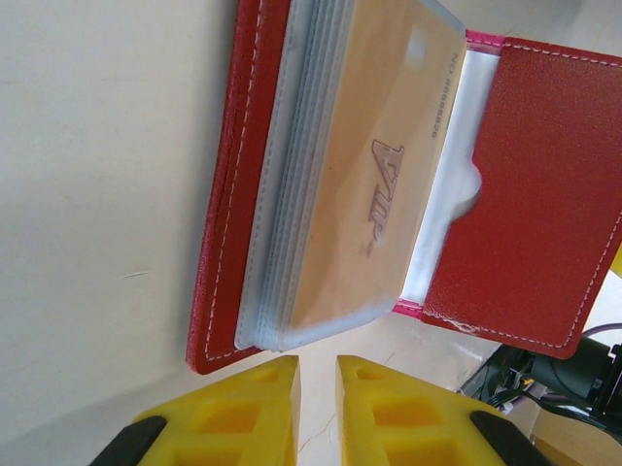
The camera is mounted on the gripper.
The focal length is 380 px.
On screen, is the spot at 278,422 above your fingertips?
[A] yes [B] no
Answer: B
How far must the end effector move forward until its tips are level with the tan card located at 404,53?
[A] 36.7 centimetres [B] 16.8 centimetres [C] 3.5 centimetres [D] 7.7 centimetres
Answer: C
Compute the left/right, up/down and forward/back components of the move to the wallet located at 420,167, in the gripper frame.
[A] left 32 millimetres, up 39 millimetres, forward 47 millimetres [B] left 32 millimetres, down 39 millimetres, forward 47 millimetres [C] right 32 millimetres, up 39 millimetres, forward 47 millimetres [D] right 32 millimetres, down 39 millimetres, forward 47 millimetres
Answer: C
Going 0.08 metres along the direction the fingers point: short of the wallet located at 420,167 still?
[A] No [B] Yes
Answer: A
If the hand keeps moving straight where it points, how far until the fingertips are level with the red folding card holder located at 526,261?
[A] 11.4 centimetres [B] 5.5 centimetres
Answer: B
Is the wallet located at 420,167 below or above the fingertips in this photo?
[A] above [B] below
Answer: A
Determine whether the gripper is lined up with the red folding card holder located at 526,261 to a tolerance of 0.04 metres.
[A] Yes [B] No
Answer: B
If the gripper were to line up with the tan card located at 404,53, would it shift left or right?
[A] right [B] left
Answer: A
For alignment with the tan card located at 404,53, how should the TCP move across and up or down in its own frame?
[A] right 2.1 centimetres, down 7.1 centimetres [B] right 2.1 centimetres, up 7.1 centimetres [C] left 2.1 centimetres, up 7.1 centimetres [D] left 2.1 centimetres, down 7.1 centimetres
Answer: B
